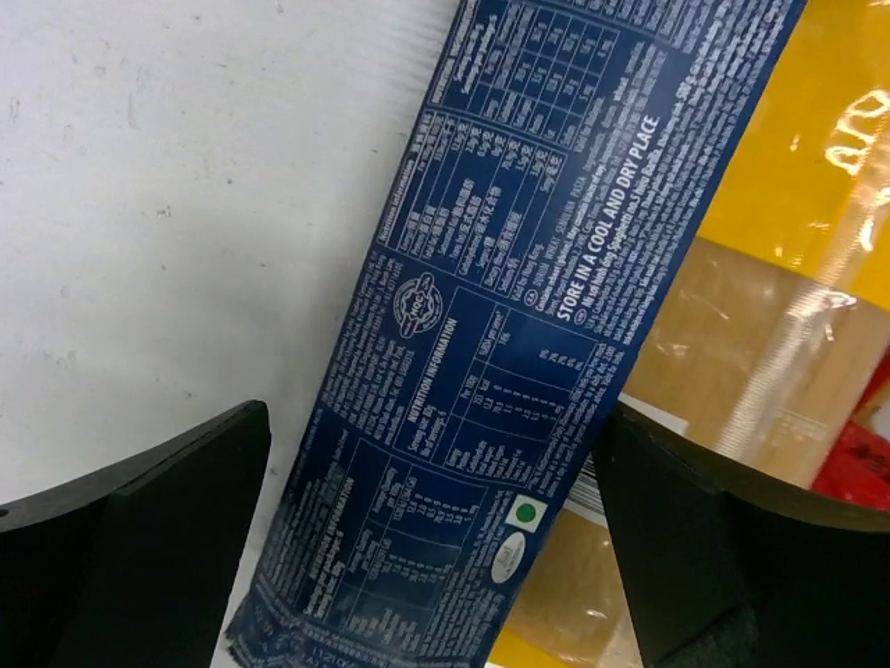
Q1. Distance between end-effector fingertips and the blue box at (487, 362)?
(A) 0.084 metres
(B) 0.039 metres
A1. B

